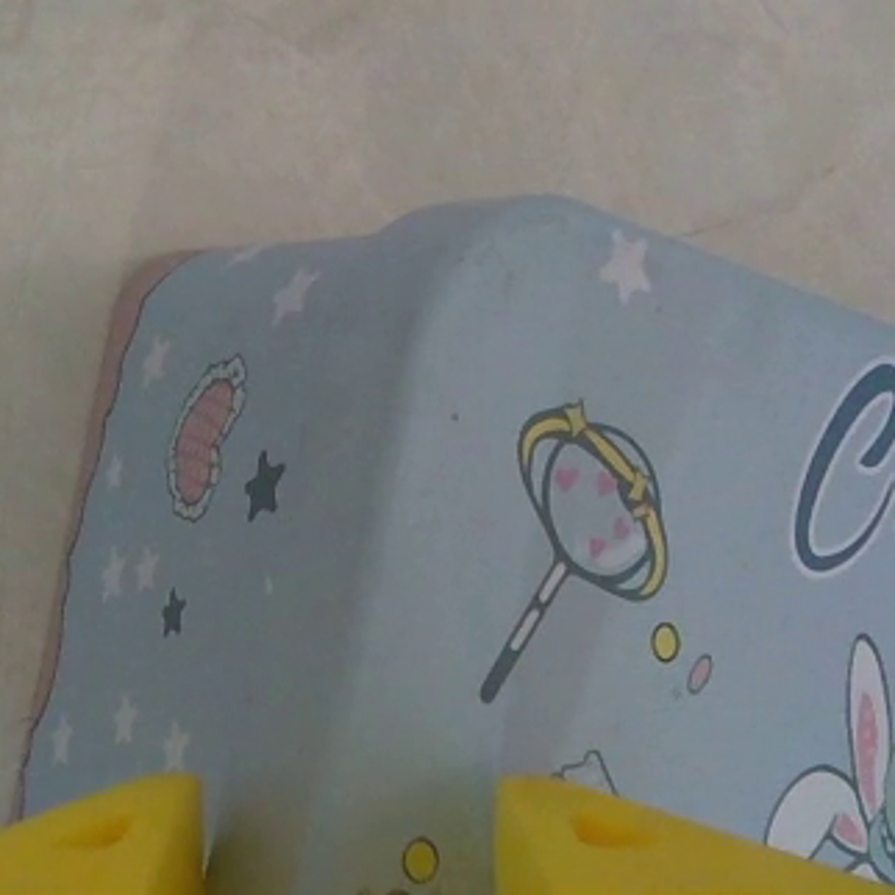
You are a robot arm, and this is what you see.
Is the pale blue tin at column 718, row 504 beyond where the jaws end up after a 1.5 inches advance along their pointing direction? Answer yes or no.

No

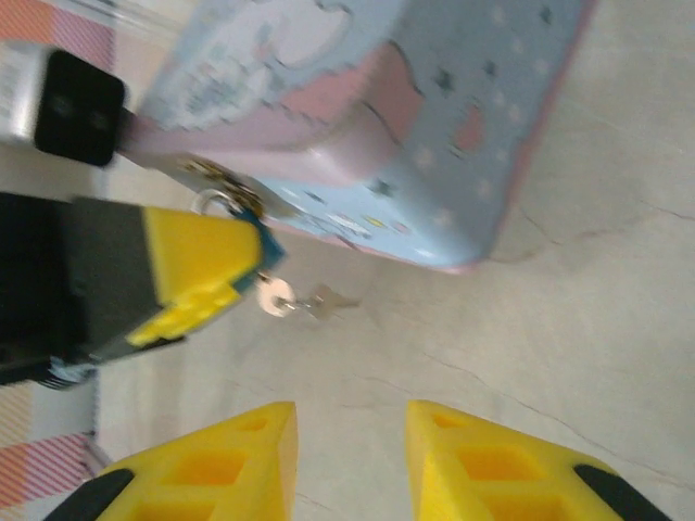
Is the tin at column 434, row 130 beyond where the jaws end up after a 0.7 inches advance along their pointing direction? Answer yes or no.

Yes

